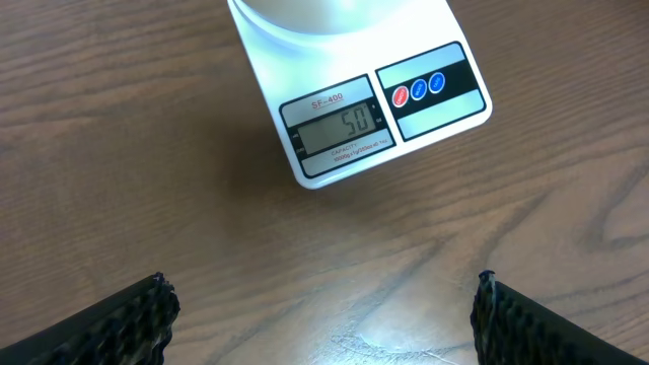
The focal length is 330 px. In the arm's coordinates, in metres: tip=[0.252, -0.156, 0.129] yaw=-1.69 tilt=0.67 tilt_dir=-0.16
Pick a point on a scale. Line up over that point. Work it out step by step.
Scale: at (426, 117)
Where the gripper would land: (318, 272)
Gap right in the picture ≈ 0.076 m
Gap up in the picture ≈ 0.109 m
Picture right, in the arm's axes = (cos(yaw), sin(yaw)) = (cos(-1.69), sin(-1.69)) = (-0.119, -0.993)
Picture up, in the arm's axes = (-sin(yaw), cos(yaw)) = (0.993, -0.119)
Move = gap right × picture right + gap up × picture up = 0.076 × (-0.119, -0.993) + 0.109 × (0.993, -0.119) = (0.099, -0.088) m
New position = tip + move = (0.252, -0.156) + (0.099, -0.088) = (0.351, -0.244) m
Distance to move = √(0.099² + (-0.088)²) = 0.132 m
Lined up before the move (within 0.02 m)? 0.132 ≥ 0.02, so no
